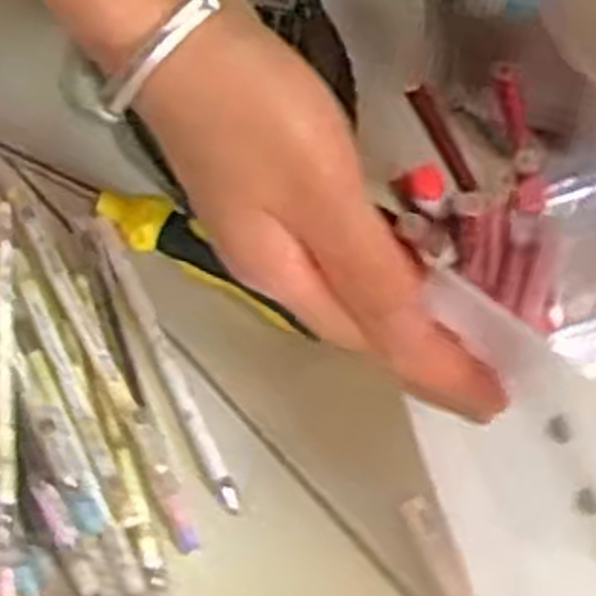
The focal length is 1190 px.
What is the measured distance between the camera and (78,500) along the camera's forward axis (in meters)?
0.466

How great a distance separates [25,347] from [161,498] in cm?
8.1

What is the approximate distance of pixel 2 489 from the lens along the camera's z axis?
46.0 cm

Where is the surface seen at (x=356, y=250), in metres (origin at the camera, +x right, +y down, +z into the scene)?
(0.016, -0.013, 0.321)

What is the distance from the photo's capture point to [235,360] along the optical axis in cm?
50.3

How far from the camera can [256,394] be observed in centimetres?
50.2

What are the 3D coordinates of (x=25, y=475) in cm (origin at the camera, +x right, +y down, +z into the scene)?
(-10.5, 6.9, 46.5)

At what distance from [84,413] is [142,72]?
8.08 inches

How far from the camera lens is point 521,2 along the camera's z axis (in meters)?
0.540

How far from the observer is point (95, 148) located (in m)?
0.516

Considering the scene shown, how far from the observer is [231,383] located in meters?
0.502

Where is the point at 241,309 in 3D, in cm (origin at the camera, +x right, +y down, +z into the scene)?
(-2.4, 0.5, 50.8)

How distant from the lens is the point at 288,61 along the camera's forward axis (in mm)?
317

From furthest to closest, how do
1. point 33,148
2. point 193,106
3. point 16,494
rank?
point 33,148, point 16,494, point 193,106

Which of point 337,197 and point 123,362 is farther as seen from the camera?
point 123,362

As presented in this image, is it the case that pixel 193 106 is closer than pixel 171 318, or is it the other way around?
pixel 193 106

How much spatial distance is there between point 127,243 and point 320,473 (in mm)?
125

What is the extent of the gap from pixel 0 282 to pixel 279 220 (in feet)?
0.664

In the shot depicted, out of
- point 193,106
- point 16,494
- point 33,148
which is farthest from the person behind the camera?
point 33,148

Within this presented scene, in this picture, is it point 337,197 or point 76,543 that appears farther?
point 76,543

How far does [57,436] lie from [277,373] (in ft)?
0.308

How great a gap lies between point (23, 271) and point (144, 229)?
5.3 cm

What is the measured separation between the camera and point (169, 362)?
0.497m
